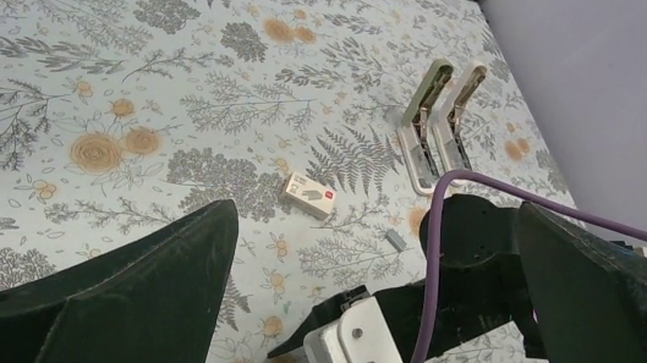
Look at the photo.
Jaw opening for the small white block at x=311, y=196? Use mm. 33 millimeters.
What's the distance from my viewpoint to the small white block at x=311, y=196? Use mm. 511 millimeters.
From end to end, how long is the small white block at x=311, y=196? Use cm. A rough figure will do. 6 centimeters.
